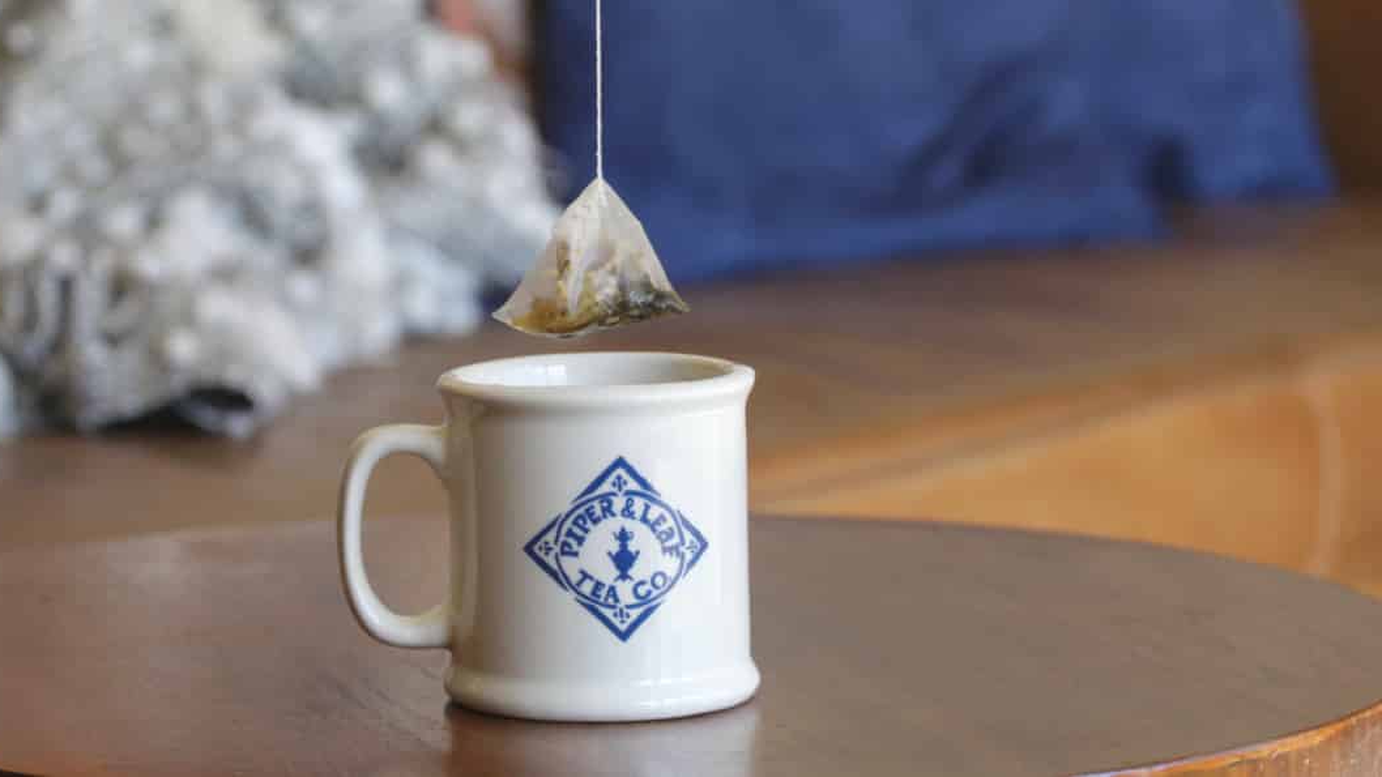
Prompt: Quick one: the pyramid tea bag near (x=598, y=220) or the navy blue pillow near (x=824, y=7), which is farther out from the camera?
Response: The navy blue pillow sits farther back.

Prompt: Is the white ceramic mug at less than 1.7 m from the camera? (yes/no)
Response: Yes

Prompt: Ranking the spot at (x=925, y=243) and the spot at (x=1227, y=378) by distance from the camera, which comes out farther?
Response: Looks like the spot at (x=925, y=243).

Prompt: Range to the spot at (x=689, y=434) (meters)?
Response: 0.92 m, roughly.

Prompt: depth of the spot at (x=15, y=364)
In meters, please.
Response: That's 1.53 m.

